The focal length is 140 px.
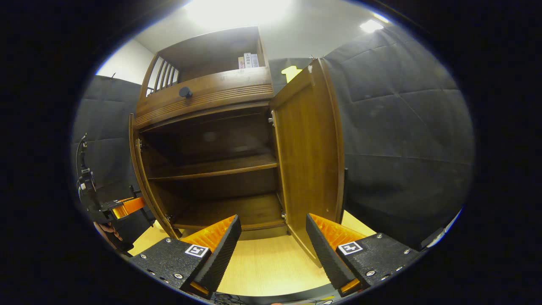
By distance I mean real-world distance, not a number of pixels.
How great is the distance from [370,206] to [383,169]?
0.916 feet

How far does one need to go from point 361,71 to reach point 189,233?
1445 millimetres

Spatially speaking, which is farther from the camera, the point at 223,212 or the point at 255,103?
the point at 223,212

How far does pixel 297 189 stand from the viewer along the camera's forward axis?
0.326 metres

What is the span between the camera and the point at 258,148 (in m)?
0.746

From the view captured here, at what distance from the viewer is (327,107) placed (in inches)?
6.15

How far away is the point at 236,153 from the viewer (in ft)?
2.406

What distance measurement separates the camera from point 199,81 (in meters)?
0.356

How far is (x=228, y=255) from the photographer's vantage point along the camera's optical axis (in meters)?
0.082

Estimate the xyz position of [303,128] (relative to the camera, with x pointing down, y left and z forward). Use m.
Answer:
(-0.056, -0.059, 0.239)

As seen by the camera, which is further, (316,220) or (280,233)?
(280,233)

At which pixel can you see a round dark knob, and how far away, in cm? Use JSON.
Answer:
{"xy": [185, 92], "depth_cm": 32.4}

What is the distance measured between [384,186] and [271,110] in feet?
2.412

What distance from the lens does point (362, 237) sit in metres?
0.070

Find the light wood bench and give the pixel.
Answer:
(262,267)

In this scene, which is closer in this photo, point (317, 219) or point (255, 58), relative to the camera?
point (317, 219)

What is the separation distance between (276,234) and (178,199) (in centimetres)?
53.6

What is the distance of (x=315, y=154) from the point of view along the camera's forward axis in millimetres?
216

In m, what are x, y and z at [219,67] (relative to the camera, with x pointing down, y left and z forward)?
(-0.566, 0.300, 0.573)
